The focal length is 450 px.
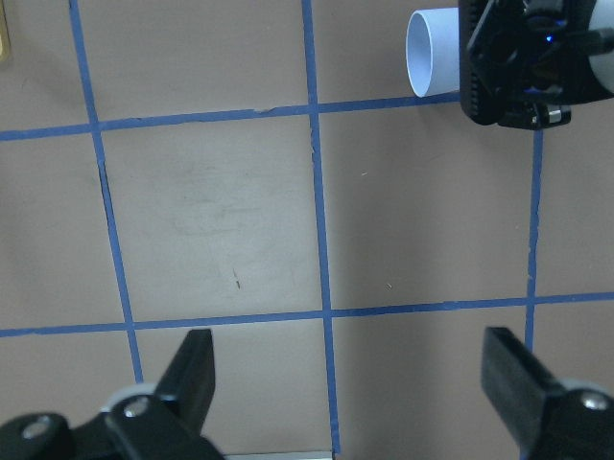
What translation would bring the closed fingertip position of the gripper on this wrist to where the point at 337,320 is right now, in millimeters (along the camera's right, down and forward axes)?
(15, 71, 375)

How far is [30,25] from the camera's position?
46.0 cm

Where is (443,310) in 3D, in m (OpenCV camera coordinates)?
(0.152, 0.097, 0.529)

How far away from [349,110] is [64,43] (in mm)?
304

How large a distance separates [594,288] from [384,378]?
26.7 cm

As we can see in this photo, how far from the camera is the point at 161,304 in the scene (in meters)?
0.532

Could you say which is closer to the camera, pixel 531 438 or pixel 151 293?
pixel 531 438

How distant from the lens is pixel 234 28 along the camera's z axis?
458mm

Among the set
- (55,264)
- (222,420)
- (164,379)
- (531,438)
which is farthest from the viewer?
(222,420)

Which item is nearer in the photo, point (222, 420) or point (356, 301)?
point (356, 301)

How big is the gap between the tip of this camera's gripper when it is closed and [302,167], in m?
0.349

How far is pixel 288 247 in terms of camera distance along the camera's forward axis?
20.21 inches

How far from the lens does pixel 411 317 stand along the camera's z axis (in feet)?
1.745

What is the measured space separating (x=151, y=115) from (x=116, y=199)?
0.103 m

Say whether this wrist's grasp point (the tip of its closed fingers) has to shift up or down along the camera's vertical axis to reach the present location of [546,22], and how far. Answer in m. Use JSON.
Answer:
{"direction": "up", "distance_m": 0.140}

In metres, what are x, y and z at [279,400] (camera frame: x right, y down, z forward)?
(-0.044, 0.215, 0.560)

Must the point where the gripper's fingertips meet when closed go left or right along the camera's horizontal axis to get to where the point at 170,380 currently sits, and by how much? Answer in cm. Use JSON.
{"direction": "left", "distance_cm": 4.8}

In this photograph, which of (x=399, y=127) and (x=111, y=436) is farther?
(x=399, y=127)

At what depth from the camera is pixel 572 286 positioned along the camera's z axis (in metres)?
0.521

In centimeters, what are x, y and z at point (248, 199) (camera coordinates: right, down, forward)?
(-7.3, -3.2, 50.0)

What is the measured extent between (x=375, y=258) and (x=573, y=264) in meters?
0.227

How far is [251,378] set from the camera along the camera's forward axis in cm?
55.3

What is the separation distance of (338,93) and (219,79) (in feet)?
0.412

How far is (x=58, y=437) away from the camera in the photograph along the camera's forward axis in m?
0.092

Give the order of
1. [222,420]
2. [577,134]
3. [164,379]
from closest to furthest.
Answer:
1. [164,379]
2. [577,134]
3. [222,420]

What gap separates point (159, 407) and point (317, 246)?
0.414 metres

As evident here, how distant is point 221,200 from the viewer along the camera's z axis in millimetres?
501
